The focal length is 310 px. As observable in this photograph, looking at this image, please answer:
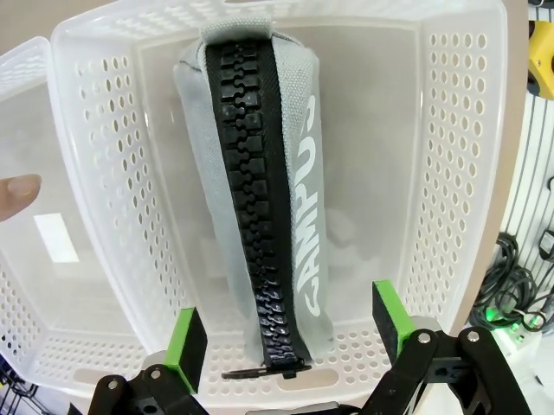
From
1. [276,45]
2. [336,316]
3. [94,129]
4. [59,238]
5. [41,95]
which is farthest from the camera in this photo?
[336,316]

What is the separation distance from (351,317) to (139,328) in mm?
191

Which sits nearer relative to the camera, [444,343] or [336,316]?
[444,343]

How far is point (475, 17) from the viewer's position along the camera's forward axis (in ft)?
0.369

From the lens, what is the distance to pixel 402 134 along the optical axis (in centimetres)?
20.2

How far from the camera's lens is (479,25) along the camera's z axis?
0.373 ft

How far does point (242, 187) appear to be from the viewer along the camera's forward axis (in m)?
0.115

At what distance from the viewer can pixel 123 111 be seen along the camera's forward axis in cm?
16.4

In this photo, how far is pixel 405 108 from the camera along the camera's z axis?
19.3 centimetres

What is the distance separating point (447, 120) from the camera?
0.168 meters

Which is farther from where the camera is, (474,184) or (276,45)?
(474,184)

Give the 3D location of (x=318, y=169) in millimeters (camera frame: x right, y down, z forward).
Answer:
(18, -19, 135)

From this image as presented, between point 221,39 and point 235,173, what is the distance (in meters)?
0.056

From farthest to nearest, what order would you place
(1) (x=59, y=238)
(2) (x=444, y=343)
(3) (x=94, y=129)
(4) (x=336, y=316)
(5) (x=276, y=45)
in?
(4) (x=336, y=316)
(1) (x=59, y=238)
(3) (x=94, y=129)
(5) (x=276, y=45)
(2) (x=444, y=343)

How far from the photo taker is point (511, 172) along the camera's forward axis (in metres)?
0.219

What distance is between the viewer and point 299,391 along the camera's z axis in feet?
0.773

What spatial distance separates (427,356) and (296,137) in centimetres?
9.0

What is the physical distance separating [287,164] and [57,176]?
19.8cm

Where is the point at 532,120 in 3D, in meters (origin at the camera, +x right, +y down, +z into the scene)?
(0.356, -0.129, 0.323)

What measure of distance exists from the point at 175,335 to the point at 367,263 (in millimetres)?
178

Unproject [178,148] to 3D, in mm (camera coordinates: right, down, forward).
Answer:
(-67, -43, 201)

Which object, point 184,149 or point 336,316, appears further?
point 336,316

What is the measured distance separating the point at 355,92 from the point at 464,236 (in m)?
0.113
